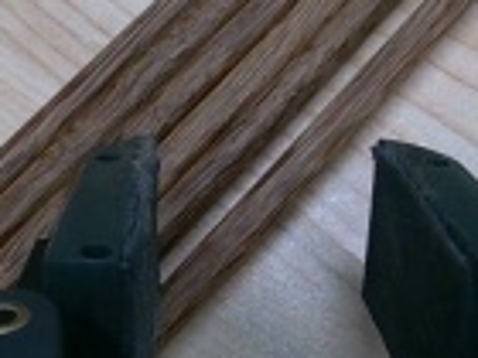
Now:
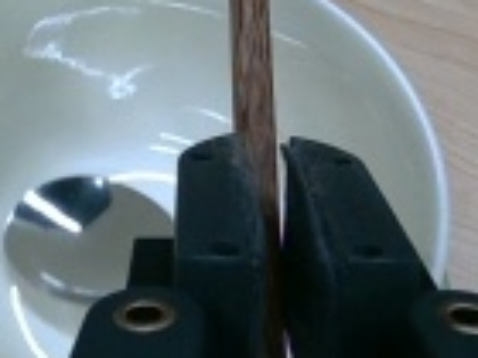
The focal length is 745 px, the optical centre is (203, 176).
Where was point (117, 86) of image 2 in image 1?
out of view
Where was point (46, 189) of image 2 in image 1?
out of view
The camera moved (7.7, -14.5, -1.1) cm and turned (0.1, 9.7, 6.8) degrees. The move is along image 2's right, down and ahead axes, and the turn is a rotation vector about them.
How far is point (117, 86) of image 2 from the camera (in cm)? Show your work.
In image 1: out of view, so can't triangulate
Depth ≈ 19.8 cm
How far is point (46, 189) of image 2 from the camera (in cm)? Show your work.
In image 1: out of view, so can't triangulate
Depth ≈ 19.7 cm
